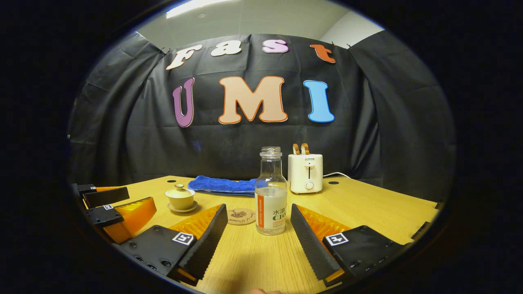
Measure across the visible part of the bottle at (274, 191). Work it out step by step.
Physical size ≈ 5.7 cm
Edges: (255, 191), (287, 191)
Apparent size = 287 − 255 = 32 px
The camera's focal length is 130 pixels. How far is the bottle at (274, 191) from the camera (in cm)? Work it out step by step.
Distance = focal length × physical size / apparent size = 130 × 5.7 / 32 = 23.2 cm
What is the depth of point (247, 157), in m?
0.653
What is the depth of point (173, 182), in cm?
56.2
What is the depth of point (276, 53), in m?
0.619
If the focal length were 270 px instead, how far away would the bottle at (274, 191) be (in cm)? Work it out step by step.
Distance = focal length × physical size / apparent size = 270 × 5.7 / 32 = 48.1 cm
